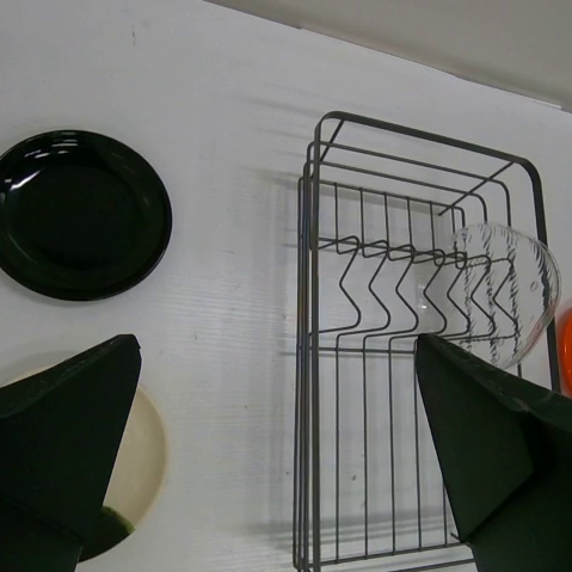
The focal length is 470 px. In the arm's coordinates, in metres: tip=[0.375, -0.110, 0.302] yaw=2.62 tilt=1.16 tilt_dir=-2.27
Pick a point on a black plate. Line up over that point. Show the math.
Black plate: at (75, 213)
Going straight down, the gripper lands at: (164, 385)
Offset right in the picture ≈ -0.085 m
Offset up in the picture ≈ 0.144 m
Picture right, in the arm's axes = (cos(yaw), sin(yaw)) = (cos(2.62), sin(2.62)) = (-0.867, 0.498)
Picture up, in the arm's axes = (-sin(yaw), cos(yaw)) = (-0.498, -0.867)
Move = offset right × picture right + offset up × picture up = -0.085 × (-0.867, 0.498) + 0.144 × (-0.498, -0.867) = (0.002, -0.167) m
Goal = tip + move = (0.375, -0.110) + (0.002, -0.167) = (0.377, -0.277) m
Distance to move = √(0.002² + (-0.167)²) = 0.167 m
Lined up before the move (within 0.02 m)? 0.167 ≥ 0.02, so no
